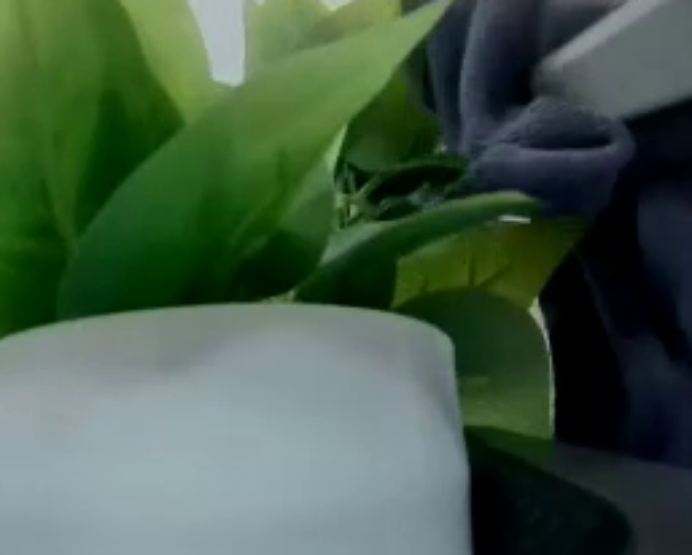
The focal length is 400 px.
The white pot near (208,548) lies at roughly 2.1 in from the camera.
Taking depth into account, the surface at (192,316) and the white pot near (208,548) are 1.5 in apart.
Along the camera's viewing axis, the surface at (28,381) is 2.3 in out.
